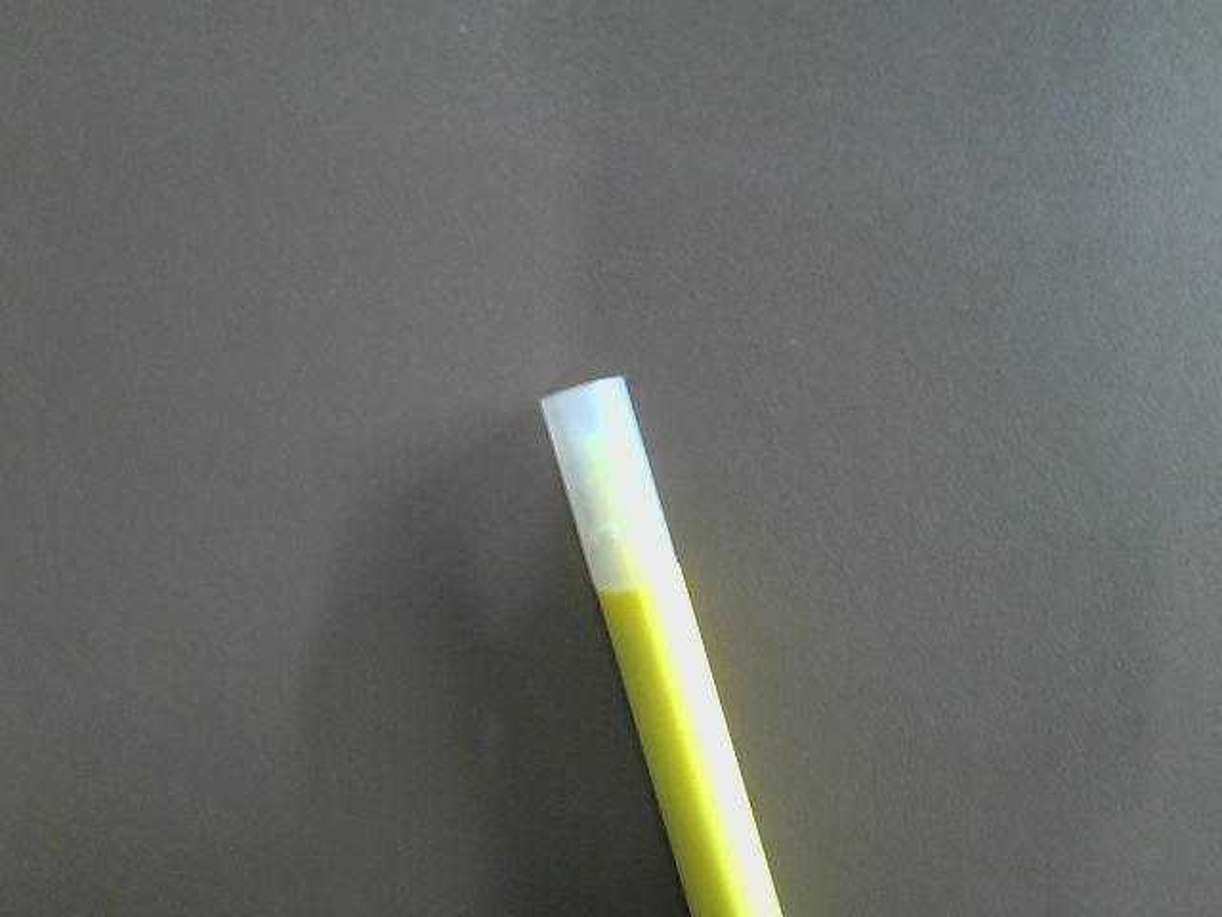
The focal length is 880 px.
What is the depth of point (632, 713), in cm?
16.3
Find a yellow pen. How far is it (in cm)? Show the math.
Location: (659, 709)
Opposite edges: (620, 668), (702, 643)
Size in the image = √((702 − 620)² + (668 − 643)²) = 86 px
True size ≈ 1.5 cm
Depth = focal length × true size / size in the image = 880 × 1.5 / 86 = 15.3 cm
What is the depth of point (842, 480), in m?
0.16
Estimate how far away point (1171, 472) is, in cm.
16.4
